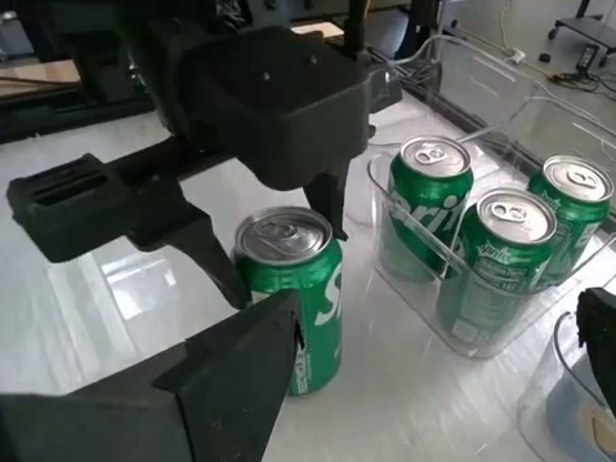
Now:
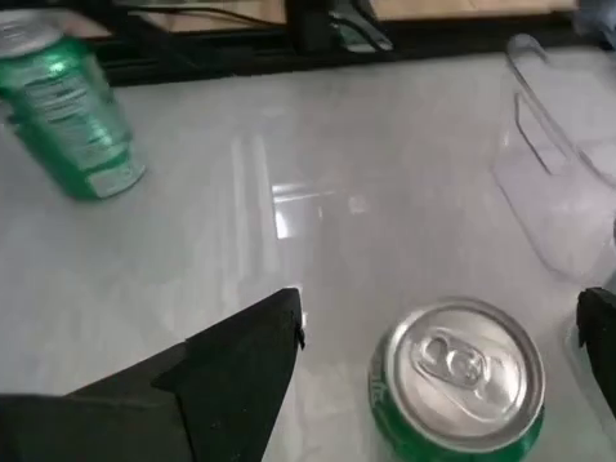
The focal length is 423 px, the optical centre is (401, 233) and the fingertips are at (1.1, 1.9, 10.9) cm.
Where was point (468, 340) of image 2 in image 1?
[289, 227]
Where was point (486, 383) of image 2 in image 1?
[295, 239]
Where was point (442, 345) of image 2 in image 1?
[272, 225]
